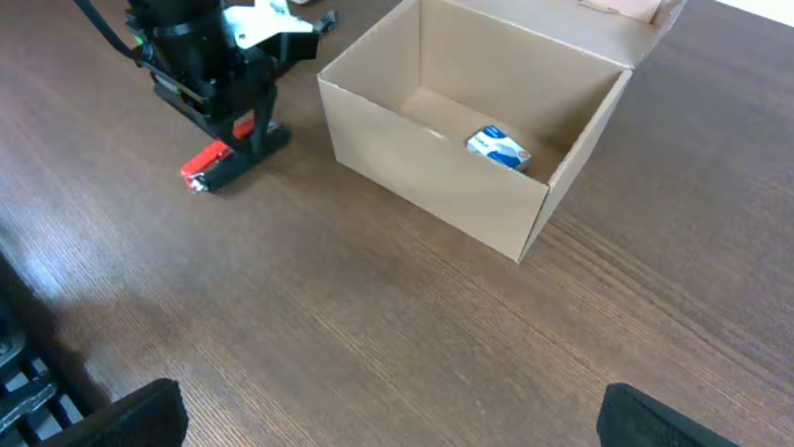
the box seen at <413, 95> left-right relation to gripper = right
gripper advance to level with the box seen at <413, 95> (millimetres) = 405
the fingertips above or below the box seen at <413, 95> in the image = below
